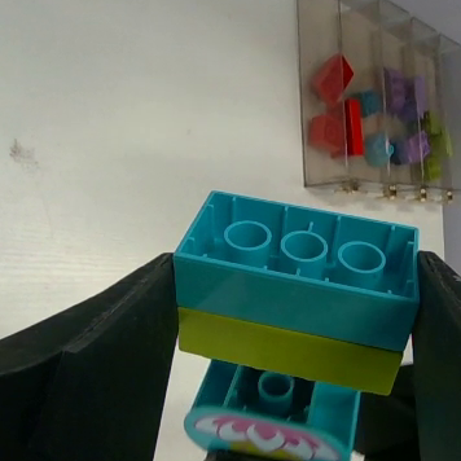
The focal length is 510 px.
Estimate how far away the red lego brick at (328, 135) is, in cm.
55.1
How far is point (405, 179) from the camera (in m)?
0.671
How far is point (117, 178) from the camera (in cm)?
38.3
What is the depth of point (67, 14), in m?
0.364
